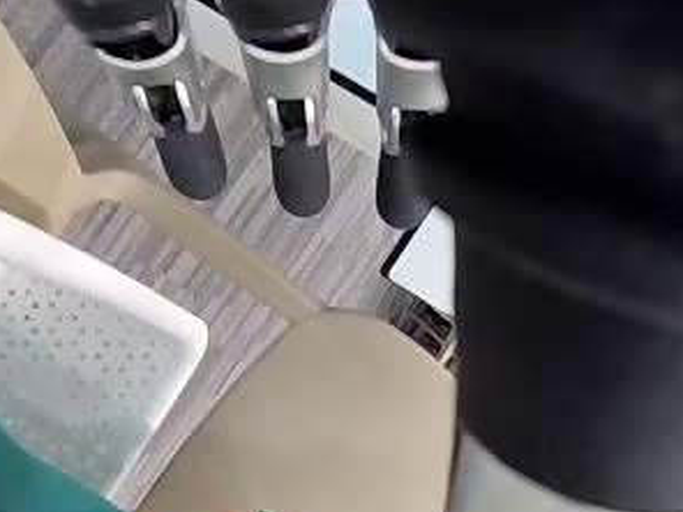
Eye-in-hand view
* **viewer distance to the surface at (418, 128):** 67 mm
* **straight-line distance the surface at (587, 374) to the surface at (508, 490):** 18 mm
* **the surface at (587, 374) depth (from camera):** 60 mm
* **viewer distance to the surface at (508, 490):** 69 mm
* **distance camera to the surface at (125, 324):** 387 mm
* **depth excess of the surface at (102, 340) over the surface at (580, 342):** 329 mm
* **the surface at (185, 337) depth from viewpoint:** 386 mm
